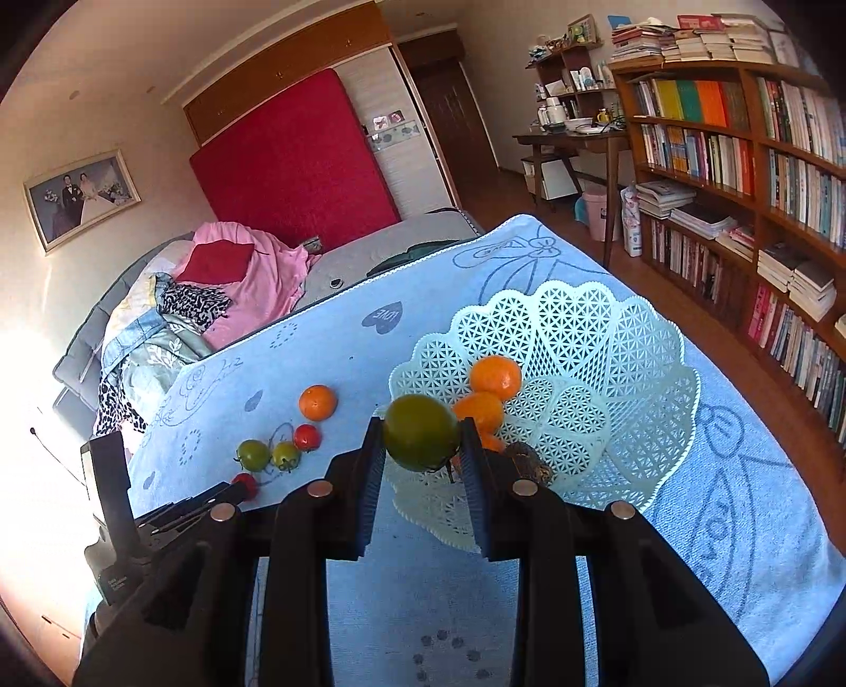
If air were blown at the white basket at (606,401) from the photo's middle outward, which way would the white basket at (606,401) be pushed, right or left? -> right
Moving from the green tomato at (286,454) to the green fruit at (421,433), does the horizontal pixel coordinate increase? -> yes
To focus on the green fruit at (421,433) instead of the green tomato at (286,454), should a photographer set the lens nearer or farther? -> nearer
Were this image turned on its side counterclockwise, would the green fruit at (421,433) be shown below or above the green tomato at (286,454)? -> above
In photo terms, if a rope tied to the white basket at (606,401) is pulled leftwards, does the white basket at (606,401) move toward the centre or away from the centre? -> toward the centre
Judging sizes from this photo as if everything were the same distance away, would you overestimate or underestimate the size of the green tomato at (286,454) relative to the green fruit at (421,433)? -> underestimate
